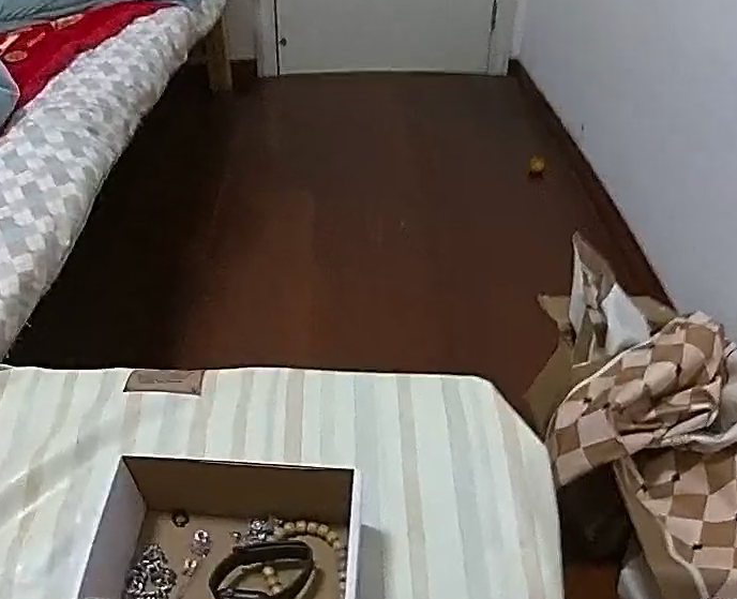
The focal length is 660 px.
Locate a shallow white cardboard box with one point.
(110, 526)
